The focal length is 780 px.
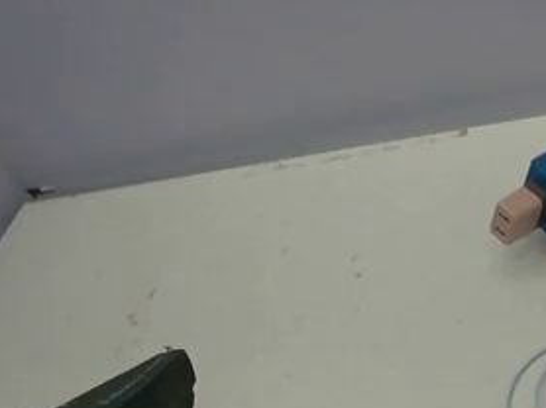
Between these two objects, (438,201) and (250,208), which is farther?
(250,208)

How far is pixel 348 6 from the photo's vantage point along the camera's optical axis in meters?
0.844

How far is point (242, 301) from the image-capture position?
0.819m

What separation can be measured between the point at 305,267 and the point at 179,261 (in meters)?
0.174

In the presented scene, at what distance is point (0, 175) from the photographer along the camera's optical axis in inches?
47.37

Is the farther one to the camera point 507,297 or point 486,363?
point 507,297

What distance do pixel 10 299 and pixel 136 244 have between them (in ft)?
0.570

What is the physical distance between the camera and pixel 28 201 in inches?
48.40

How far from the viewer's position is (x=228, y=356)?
77.0 cm

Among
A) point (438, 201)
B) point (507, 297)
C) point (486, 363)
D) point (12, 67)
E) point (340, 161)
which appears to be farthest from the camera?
point (12, 67)

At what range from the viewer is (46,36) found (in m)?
1.002

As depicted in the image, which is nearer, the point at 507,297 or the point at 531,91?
the point at 507,297

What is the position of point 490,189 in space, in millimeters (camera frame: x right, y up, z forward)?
(221, 16, 772)

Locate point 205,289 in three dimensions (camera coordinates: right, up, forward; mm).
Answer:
(-71, -93, 860)

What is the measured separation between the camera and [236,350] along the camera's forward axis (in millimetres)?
769

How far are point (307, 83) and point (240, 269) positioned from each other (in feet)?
0.778

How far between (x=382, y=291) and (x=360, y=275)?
3.7 cm

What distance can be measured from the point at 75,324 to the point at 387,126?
42.5 cm

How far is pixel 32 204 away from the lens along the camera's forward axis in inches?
46.05

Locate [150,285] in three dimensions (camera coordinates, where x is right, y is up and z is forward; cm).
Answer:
(-13.5, -9.4, 91.0)

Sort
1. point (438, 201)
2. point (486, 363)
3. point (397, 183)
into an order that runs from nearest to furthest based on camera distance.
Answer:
point (486, 363), point (438, 201), point (397, 183)

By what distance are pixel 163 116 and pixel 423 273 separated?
450mm

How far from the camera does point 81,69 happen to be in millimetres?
1025
